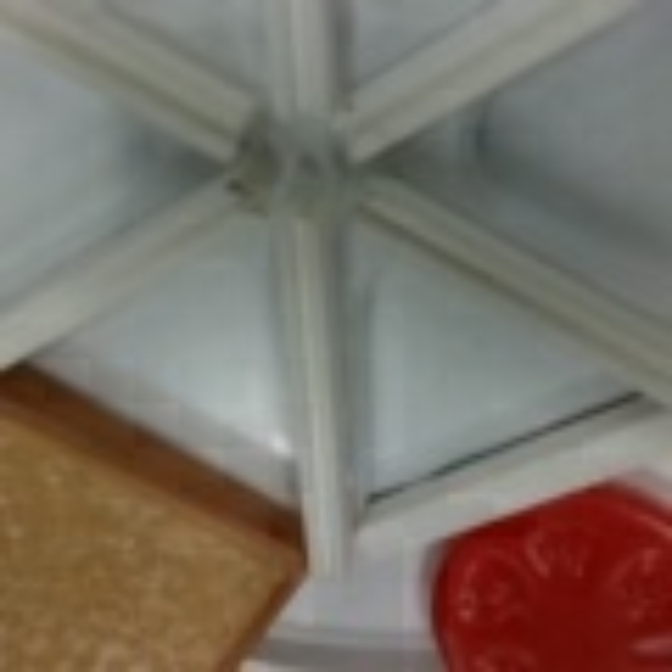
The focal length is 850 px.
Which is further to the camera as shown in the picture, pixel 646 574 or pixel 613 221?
pixel 646 574

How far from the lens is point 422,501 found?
0.583 ft

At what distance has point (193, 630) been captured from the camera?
0.191 metres

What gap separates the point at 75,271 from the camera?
14.6cm

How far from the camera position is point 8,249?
160 millimetres

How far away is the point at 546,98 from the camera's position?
13.9 centimetres

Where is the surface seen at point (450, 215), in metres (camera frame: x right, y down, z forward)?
(0.014, -0.024, 0.136)

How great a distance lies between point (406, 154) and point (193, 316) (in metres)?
0.057

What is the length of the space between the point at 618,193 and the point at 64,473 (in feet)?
0.404

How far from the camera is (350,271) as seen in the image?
0.486ft

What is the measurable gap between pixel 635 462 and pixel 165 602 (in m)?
0.105

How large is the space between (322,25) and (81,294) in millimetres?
61

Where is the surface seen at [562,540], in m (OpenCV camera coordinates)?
(0.042, 0.037, 0.179)

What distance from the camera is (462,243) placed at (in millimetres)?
134

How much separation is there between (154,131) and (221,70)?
19 mm

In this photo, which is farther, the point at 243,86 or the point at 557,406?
the point at 557,406

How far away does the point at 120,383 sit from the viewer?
0.593 feet

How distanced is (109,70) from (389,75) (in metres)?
0.041

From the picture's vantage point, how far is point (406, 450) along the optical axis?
179 mm

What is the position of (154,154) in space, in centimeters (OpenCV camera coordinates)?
(-3.6, -3.6, 14.7)

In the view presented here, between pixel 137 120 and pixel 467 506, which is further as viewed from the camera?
pixel 467 506
